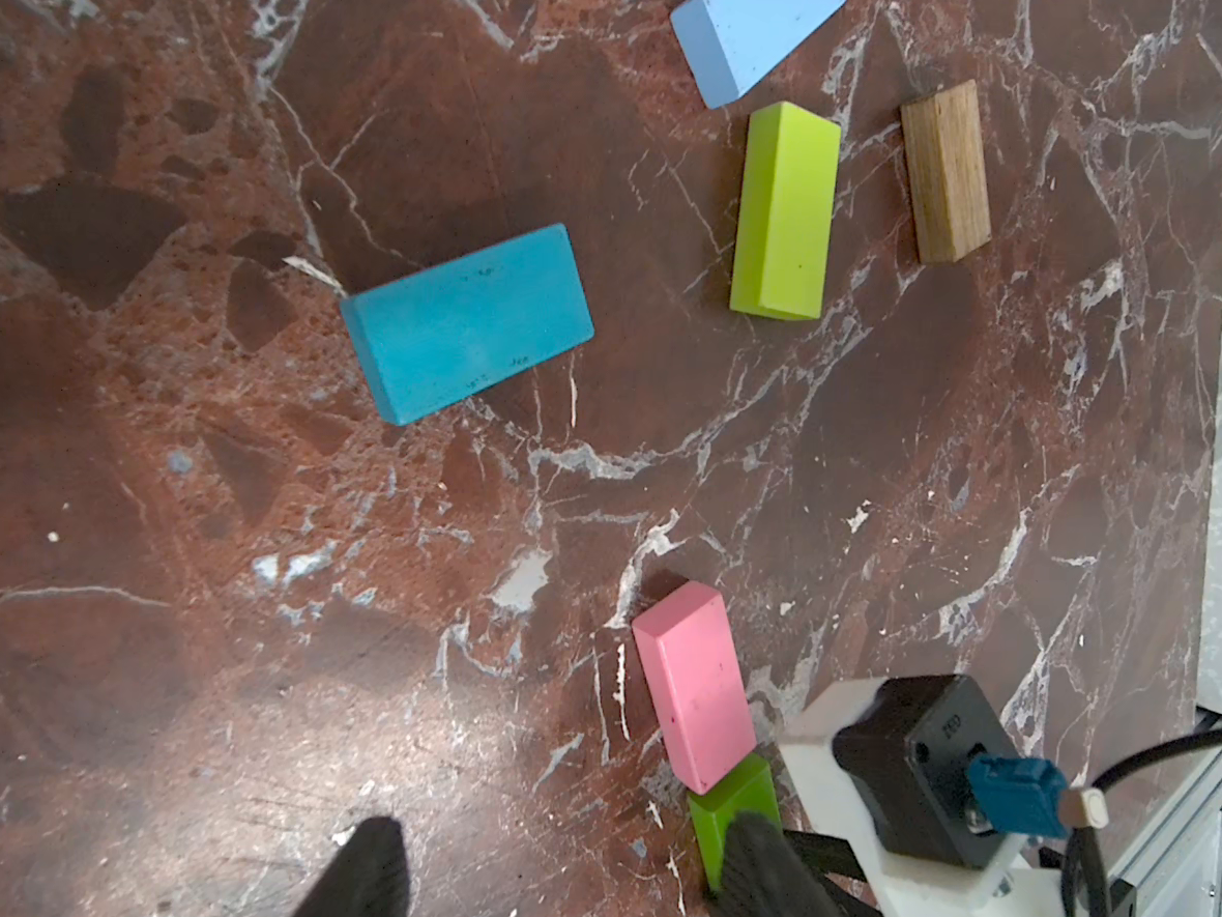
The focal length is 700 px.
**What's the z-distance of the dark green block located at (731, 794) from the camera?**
About 24 cm.

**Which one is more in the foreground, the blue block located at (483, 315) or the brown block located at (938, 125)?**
The blue block.

